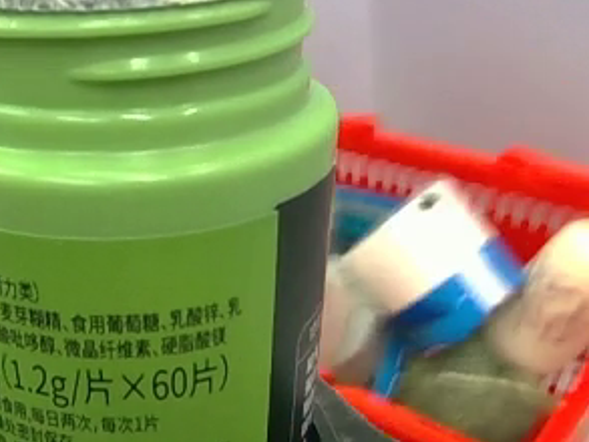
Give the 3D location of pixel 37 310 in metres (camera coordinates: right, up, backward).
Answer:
(-0.025, -0.009, -0.075)

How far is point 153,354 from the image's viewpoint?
7.8 centimetres

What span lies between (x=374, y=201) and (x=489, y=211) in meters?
0.105

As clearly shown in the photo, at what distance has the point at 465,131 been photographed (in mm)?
864

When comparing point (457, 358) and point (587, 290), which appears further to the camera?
point (457, 358)

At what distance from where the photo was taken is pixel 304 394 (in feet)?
0.319

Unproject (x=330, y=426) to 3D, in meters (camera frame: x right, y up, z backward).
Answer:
(0.005, -0.029, -0.110)

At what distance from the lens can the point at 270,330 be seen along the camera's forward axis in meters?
0.085

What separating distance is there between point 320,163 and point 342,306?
0.597m

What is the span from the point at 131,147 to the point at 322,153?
2.1 centimetres

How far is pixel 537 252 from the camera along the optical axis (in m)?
0.716

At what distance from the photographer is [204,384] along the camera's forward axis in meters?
0.082

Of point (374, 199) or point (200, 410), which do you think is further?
point (374, 199)

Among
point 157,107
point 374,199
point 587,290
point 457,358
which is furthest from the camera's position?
point 374,199

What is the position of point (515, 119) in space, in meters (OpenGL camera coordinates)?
(0.205, 0.094, -0.788)

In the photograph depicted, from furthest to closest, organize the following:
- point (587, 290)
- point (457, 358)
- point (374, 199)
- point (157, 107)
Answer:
point (374, 199)
point (457, 358)
point (587, 290)
point (157, 107)

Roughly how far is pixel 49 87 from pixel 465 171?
0.680m

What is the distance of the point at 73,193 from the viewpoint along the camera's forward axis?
0.069 m

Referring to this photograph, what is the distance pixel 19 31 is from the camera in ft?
0.215

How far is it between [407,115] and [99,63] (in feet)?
2.958

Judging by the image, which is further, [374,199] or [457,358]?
[374,199]

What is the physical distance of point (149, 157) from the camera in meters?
0.071

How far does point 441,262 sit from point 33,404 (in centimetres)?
56.9
